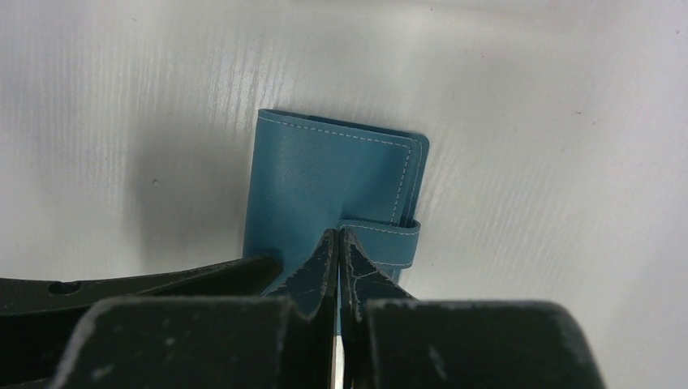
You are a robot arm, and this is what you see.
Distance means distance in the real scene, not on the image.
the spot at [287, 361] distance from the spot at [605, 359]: 22.9 cm
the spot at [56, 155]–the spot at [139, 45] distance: 7.3 cm
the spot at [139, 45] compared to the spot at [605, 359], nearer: the spot at [139, 45]
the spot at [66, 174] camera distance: 17.9 cm
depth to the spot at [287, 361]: 3.6 cm
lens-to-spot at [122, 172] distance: 17.7 cm
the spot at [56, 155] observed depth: 17.6 cm
